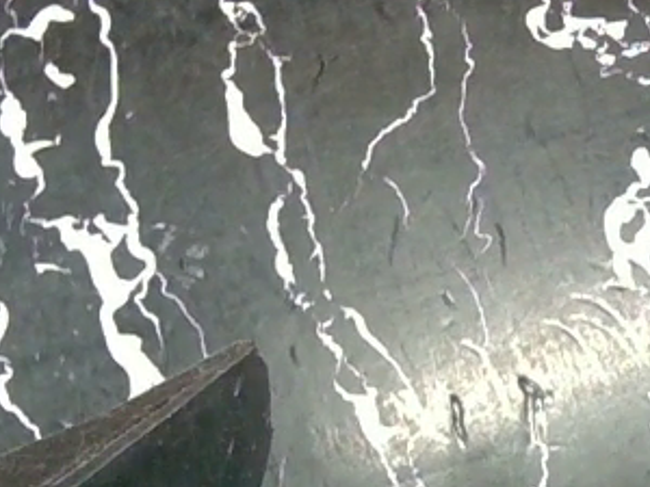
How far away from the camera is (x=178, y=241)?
302 millimetres

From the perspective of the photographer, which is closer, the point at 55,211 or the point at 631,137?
the point at 631,137

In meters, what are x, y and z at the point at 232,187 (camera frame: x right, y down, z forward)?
(-0.026, -0.017, 0.302)

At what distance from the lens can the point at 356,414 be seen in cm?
27.4

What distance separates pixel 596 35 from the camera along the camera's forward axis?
0.926ft

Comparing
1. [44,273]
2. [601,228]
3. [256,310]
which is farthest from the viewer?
[44,273]

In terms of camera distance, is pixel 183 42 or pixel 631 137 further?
pixel 183 42

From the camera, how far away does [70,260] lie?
31.0 centimetres

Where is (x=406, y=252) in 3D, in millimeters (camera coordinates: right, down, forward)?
(25, 3, 282)

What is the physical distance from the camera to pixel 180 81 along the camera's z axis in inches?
12.43

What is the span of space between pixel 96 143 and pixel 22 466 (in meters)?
0.224

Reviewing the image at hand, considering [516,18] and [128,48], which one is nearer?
[516,18]

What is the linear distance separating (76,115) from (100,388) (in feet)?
0.287

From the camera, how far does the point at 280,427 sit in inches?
11.00

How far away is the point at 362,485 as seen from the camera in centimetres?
26.9

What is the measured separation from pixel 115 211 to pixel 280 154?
53 mm

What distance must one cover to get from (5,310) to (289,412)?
0.094m

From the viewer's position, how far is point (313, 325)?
0.932ft

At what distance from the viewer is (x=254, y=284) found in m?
0.292

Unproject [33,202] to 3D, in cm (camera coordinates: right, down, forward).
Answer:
(-8.7, -1.3, 31.8)

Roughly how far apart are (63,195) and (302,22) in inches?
3.59

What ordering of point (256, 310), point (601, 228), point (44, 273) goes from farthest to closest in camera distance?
point (44, 273), point (256, 310), point (601, 228)

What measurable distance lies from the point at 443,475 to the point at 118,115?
0.153 m
